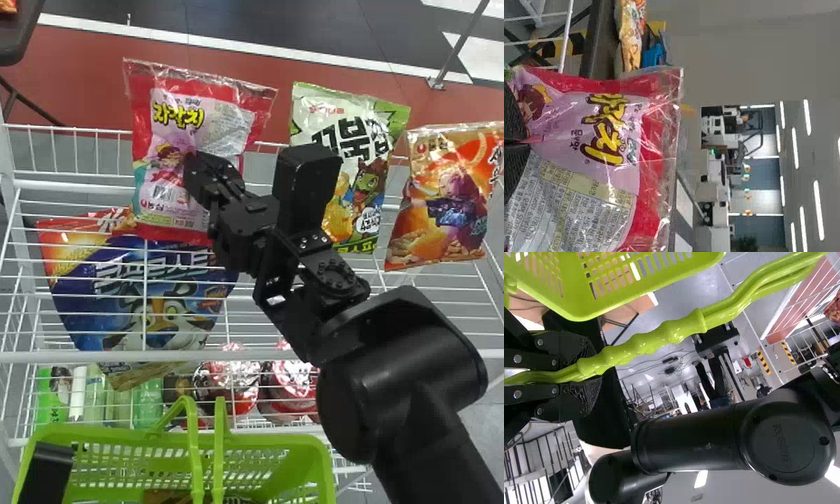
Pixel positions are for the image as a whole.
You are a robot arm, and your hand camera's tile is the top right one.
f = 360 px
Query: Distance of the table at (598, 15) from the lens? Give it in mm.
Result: 1108mm
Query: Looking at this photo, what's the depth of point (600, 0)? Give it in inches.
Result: 44.7in
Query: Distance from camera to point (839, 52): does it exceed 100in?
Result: no
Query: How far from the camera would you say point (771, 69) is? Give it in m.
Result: 1.996m
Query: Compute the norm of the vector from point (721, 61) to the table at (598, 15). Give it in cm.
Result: 99.7cm
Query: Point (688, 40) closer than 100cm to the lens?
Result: no
